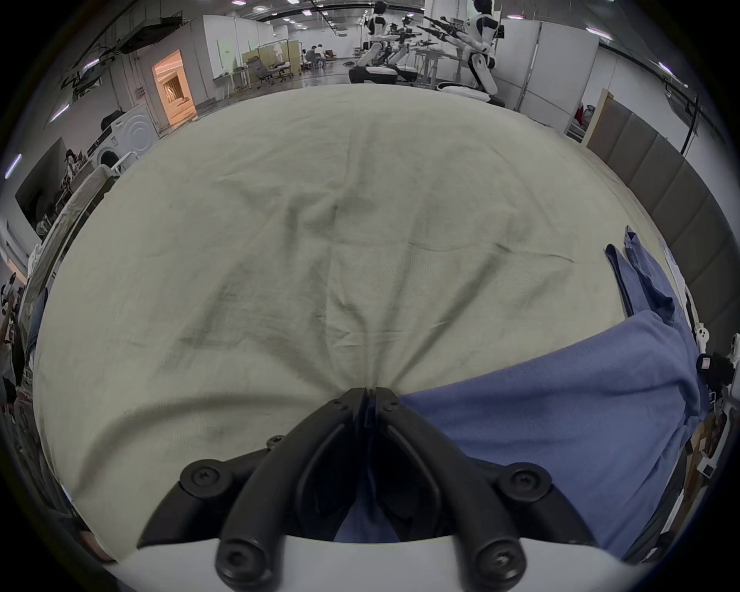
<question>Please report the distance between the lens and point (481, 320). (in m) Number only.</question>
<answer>0.147</answer>
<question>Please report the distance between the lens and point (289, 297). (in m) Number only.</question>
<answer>0.149</answer>
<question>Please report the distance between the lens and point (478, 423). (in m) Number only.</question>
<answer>0.123</answer>
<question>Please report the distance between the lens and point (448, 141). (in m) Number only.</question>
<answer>0.232</answer>
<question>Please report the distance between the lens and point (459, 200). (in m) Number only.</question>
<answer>0.162</answer>
